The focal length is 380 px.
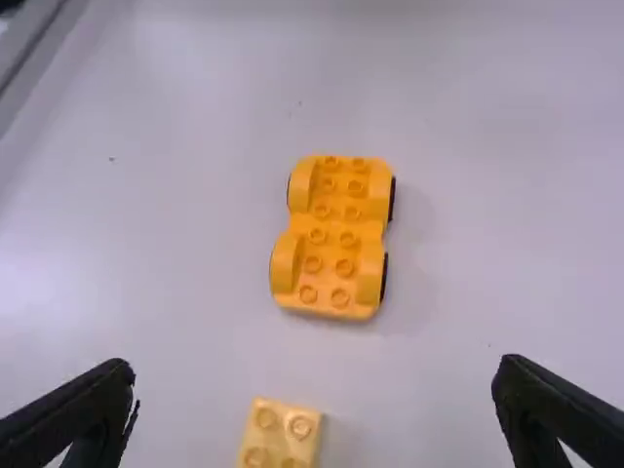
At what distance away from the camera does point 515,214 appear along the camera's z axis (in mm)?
226

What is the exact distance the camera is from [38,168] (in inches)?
11.11

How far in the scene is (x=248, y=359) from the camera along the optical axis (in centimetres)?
20.5

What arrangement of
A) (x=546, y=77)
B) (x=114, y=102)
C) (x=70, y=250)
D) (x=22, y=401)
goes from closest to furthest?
(x=22, y=401)
(x=70, y=250)
(x=546, y=77)
(x=114, y=102)

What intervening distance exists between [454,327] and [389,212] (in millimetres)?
72

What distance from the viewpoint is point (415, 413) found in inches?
7.29

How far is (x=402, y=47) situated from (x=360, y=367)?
0.24 metres

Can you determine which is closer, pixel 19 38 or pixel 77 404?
pixel 77 404

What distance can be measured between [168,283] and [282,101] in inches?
6.09

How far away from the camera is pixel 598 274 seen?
0.20 meters

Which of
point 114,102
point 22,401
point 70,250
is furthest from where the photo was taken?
point 114,102

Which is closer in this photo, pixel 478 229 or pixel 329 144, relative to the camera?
pixel 478 229

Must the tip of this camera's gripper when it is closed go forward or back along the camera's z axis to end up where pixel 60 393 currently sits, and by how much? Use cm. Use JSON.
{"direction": "back", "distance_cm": 2.2}

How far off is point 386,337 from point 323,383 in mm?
41

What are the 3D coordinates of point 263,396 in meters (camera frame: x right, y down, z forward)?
(-0.025, 0.081, 0.196)

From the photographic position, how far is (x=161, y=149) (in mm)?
278

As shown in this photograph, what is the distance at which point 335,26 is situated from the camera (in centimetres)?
31.7

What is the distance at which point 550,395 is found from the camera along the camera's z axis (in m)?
0.07

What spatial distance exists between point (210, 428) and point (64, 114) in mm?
270

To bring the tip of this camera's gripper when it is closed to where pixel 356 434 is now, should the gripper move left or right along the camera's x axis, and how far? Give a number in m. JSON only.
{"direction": "right", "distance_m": 0.020}

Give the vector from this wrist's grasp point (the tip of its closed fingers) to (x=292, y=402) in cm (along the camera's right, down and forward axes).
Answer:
(-1.1, 4.8, 9.8)

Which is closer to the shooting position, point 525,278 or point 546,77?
point 525,278

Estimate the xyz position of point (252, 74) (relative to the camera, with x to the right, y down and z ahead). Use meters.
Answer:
(-0.049, -0.130, 0.302)

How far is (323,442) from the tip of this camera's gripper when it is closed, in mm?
109

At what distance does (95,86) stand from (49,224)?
0.431ft

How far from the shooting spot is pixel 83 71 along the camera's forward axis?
1.070 feet

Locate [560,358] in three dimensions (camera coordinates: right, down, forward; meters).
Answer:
(0.123, 0.060, 0.189)
